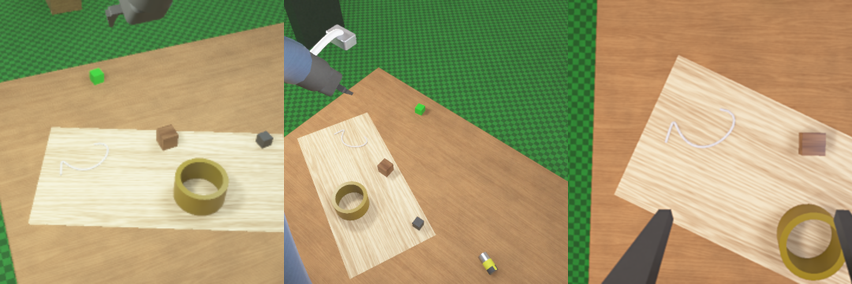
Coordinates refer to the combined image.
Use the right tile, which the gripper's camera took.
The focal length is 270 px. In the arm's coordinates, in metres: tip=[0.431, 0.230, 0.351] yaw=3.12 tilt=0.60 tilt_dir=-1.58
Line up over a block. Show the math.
Block: pixel (812, 144)
Going straight down, the gripper lands at: (754, 154)
Error right in the picture ≈ 0.082 m
Error up in the picture ≈ 0.019 m
Picture right, in the arm's axes = (cos(yaw), sin(yaw)) = (cos(3.12), sin(3.12)) = (-1.000, 0.022)
Picture up, in the arm's axes = (-sin(yaw), cos(yaw)) = (-0.022, -1.000)
Move = error right · picture right + error up · picture up = 0.082 · (-1.000, 0.022) + 0.019 · (-0.022, -1.000) = (-0.082, -0.017) m
New position = tip + move = (0.431, 0.230) + (-0.082, -0.017) = (0.349, 0.213) m
Length of the move = √((-0.082)² + (-0.017)²) = 0.084 m
Lined up already (within 0.02 m)? 0.084 ≥ 0.02, so no
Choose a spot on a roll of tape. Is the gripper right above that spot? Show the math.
Roll of tape: pixel (817, 262)
Going straight down, the gripper lands at: (754, 154)
Error right in the picture ≈ 0.094 m
Error up in the picture ≈ -0.160 m
Picture right, in the arm's axes = (cos(yaw), sin(yaw)) = (cos(3.12), sin(3.12)) = (-1.000, 0.022)
Picture up, in the arm's axes = (-sin(yaw), cos(yaw)) = (-0.022, -1.000)
Move = error right · picture right + error up · picture up = 0.094 · (-1.000, 0.022) + (-0.160) · (-0.022, -1.000) = (-0.090, 0.162) m
New position = tip + move = (0.431, 0.230) + (-0.090, 0.162) = (0.341, 0.392) m
Length of the move = √((-0.090)² + 0.162²) = 0.185 m
Lined up (within 0.02 m)? 0.185 ≥ 0.02, so no
